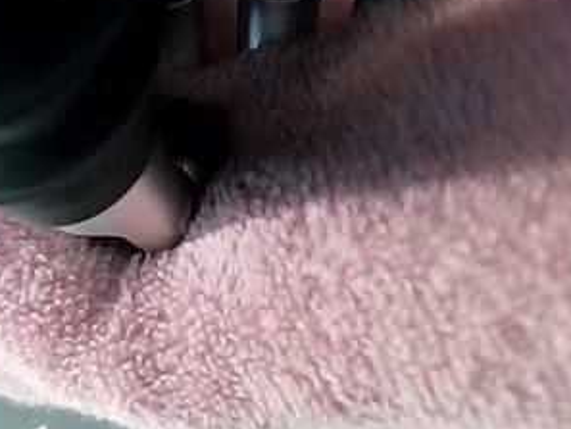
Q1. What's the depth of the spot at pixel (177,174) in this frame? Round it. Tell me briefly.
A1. Around 3 inches.

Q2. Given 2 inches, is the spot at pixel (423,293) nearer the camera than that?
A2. No.

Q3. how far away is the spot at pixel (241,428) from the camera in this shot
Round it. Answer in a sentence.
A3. That's 4 inches.

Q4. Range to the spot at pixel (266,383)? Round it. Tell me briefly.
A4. Approximately 4 inches.

